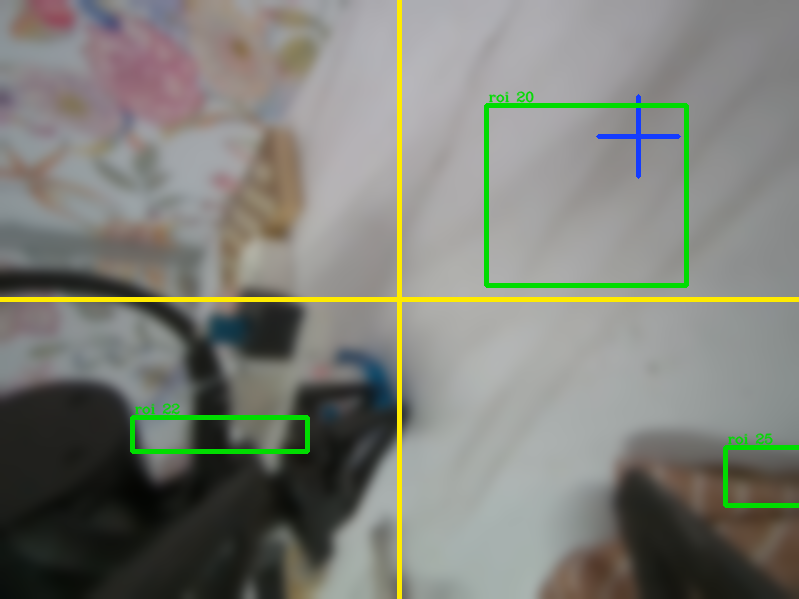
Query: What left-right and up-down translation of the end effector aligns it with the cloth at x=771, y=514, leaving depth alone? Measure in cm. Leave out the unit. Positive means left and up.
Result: (-12.0, -4.0)
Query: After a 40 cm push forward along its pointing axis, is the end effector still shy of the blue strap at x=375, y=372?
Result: No.
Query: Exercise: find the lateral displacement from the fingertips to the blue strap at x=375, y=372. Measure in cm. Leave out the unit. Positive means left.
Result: 5.5
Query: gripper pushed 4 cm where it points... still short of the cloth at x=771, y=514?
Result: No.
